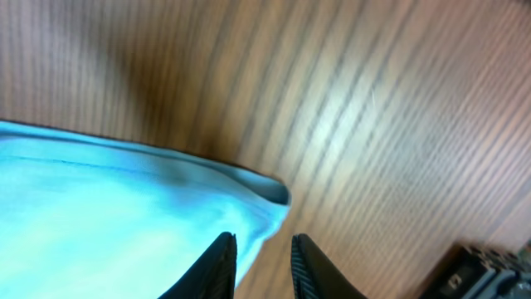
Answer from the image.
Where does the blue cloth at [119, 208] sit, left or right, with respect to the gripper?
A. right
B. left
B

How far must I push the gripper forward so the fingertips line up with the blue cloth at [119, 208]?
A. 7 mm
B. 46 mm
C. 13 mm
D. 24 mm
D

